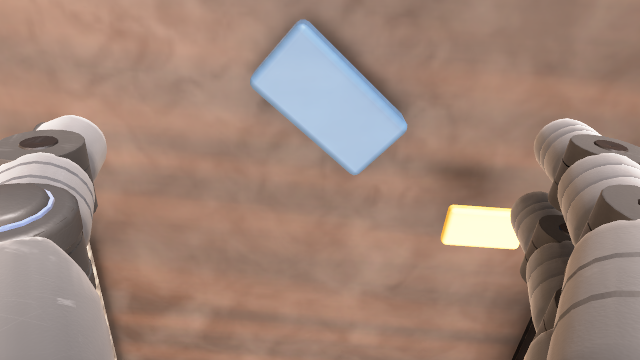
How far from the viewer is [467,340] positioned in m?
0.36

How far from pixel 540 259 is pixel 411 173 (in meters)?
0.16

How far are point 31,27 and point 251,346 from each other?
29.4cm

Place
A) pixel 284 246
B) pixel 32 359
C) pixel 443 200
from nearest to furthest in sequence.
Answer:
pixel 32 359 < pixel 443 200 < pixel 284 246

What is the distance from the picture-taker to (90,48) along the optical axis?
0.24 m

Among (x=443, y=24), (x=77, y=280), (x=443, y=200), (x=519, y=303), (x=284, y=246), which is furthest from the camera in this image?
(x=519, y=303)

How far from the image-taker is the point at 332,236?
12.17 inches

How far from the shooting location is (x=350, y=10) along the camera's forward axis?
234mm

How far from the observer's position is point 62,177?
10.7cm

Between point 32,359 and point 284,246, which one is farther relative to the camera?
point 284,246

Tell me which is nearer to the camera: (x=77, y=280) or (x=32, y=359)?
(x=32, y=359)

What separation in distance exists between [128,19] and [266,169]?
4.85 inches

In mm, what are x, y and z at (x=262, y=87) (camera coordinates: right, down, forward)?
(-33, -53, 231)

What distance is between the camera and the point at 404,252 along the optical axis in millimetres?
316

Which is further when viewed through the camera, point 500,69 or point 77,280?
point 500,69

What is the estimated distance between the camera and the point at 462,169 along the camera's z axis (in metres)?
0.28

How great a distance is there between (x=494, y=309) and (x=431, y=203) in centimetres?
12.4

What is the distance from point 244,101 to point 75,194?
16.4cm

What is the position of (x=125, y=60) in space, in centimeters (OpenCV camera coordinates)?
(-11.9, -7.3, 24.8)

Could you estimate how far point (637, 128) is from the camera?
26.6 cm

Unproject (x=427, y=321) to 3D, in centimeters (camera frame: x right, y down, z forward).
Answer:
(9.3, 12.3, 35.1)

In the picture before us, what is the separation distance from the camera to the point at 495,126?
0.873ft

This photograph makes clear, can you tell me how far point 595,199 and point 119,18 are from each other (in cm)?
25.1
